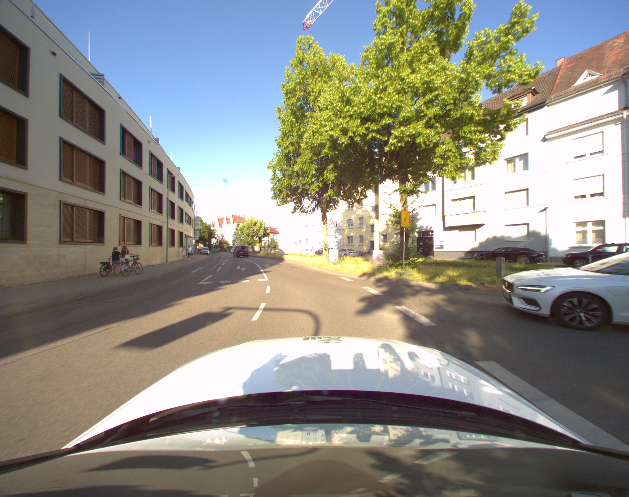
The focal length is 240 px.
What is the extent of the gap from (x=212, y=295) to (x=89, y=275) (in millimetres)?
10301

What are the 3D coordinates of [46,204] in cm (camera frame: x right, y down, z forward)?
(-1221, -188, 1055)

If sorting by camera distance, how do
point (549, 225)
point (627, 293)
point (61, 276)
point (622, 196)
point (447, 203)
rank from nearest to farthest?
point (627, 293) → point (61, 276) → point (622, 196) → point (549, 225) → point (447, 203)

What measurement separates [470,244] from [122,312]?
92.8 ft

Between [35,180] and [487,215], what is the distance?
3197cm

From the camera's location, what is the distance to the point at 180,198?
30905 mm

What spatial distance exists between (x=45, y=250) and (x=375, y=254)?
17171 millimetres

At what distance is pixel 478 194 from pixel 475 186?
3.12ft

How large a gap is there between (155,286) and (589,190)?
29551mm

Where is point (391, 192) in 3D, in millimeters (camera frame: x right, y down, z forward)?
(4405, -3244, 14226)

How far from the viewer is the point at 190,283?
1059cm

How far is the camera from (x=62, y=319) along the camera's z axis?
5360mm

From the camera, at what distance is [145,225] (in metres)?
19.3

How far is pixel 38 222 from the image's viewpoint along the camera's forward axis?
1018cm

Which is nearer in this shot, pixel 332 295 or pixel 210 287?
pixel 332 295

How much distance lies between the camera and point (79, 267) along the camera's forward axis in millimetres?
12366

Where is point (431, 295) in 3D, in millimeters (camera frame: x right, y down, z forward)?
(3281, 1397, 6874)

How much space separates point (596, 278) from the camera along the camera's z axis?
4.12 meters

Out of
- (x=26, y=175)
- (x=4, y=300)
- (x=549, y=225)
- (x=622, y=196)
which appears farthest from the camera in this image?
(x=549, y=225)

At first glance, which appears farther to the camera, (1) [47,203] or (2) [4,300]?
(1) [47,203]

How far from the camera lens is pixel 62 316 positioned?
222 inches

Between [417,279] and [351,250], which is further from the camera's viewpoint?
[351,250]

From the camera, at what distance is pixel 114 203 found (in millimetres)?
15171
